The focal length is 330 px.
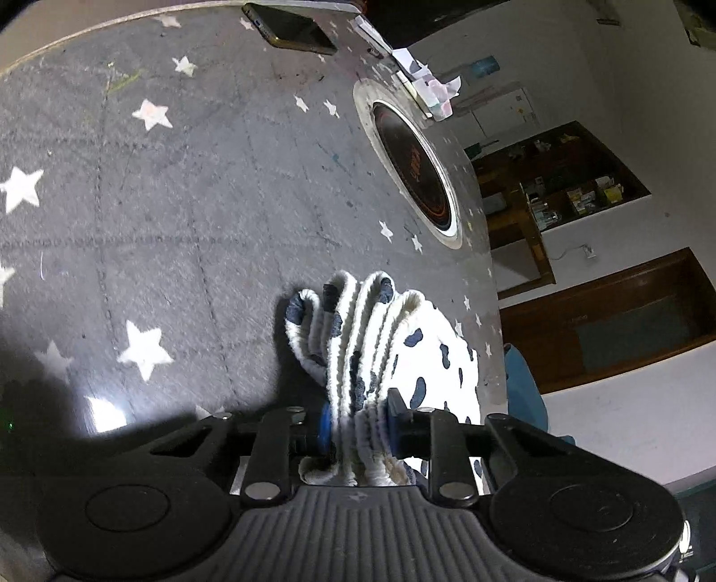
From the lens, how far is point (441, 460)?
0.073 meters

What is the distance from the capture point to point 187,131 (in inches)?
6.11

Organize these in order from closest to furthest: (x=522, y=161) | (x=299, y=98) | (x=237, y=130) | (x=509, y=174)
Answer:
1. (x=237, y=130)
2. (x=299, y=98)
3. (x=509, y=174)
4. (x=522, y=161)

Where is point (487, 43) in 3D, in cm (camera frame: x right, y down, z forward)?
(175.0, -373.2, 316.4)

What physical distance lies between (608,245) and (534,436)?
307.9 cm

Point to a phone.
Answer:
(291, 32)

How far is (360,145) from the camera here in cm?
33.7

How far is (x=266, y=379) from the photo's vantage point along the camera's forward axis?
0.163m

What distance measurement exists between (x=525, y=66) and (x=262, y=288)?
5.169m

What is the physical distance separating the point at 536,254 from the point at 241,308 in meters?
2.593

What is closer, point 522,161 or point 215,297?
point 215,297

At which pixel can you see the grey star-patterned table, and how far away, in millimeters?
(178, 215), 143 millimeters

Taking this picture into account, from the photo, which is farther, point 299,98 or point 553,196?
point 553,196

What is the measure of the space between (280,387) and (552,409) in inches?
85.23

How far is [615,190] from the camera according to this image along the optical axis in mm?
2491

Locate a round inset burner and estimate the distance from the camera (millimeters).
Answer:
(412, 165), 482 millimeters

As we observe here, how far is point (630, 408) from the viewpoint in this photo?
144.3 centimetres

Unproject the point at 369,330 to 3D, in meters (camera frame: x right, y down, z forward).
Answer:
(0.004, 0.007, 0.149)

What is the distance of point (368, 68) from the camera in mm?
479

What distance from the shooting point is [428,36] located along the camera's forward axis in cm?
334.1
